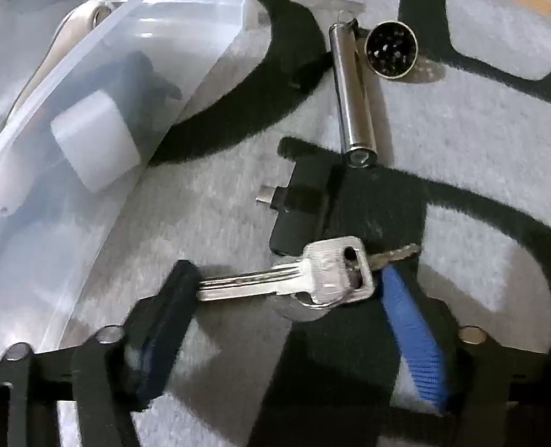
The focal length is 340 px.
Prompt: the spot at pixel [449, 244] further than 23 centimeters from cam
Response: no

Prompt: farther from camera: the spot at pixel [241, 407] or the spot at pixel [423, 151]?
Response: The spot at pixel [423, 151] is further.

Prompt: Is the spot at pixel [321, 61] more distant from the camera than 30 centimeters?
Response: no

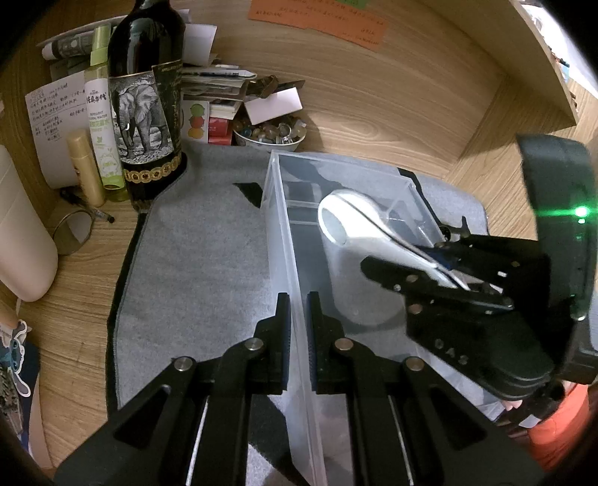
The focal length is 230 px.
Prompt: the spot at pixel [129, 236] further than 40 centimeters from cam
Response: no

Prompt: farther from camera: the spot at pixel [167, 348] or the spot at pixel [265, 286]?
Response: The spot at pixel [265, 286] is further.

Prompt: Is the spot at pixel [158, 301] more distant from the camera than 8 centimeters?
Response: yes

